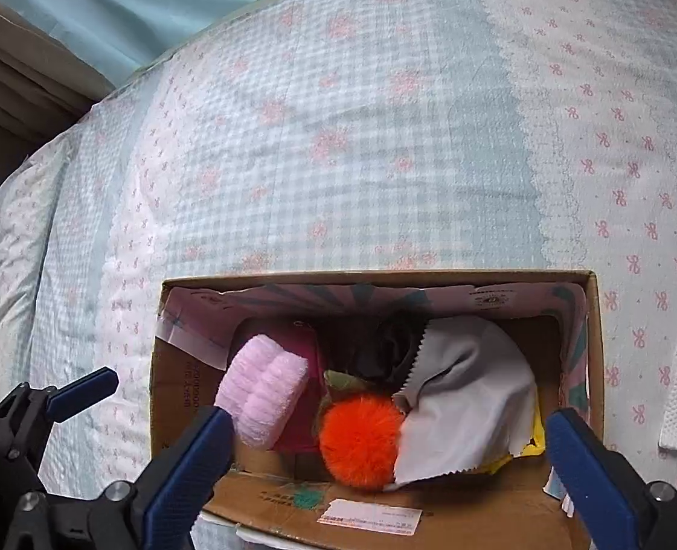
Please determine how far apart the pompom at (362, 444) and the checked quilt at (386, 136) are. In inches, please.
About 11.3 in, straight-line.
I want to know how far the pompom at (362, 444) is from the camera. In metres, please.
0.234 m or so.
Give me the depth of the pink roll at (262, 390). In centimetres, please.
That's 24.0 cm.
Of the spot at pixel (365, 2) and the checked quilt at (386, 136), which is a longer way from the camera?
The spot at pixel (365, 2).
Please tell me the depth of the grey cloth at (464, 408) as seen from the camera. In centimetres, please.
It's roughly 21.5 cm from the lens.
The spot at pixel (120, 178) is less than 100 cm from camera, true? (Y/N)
Y
